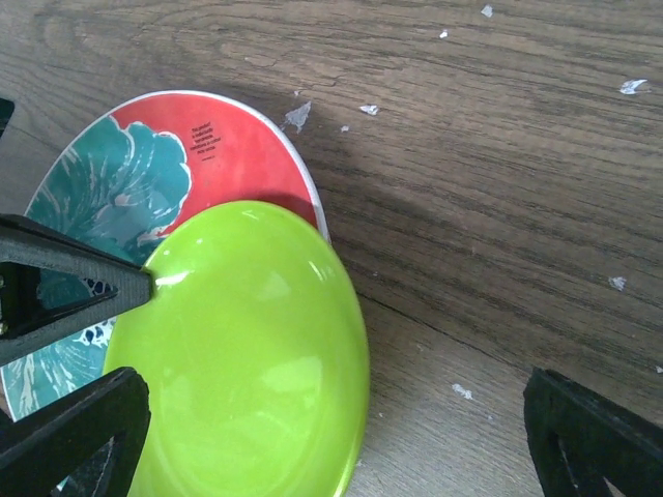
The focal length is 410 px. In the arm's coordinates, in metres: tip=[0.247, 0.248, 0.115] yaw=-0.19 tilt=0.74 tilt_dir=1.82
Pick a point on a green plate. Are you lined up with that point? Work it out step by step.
Green plate: at (247, 347)
Where the gripper would land, going straight down: (413, 367)
Offset right in the picture ~ -0.069 m
Offset up in the picture ~ 0.009 m
Picture right, in the arm's axes = (cos(yaw), sin(yaw)) = (cos(-0.19), sin(-0.19)) = (0.982, -0.189)
Picture up, in the arm's axes = (-sin(yaw), cos(yaw)) = (0.189, 0.982)
Move = offset right * picture right + offset up * picture up = -0.069 * (0.982, -0.189) + 0.009 * (0.189, 0.982) = (-0.066, 0.022) m
Target = tip + move = (0.247, 0.248) + (-0.066, 0.022) = (0.181, 0.270) m
Distance to move = sqrt((-0.066)**2 + 0.022**2) = 0.070 m
Lined up (within 0.02 m)? 0.070 >= 0.02, so no
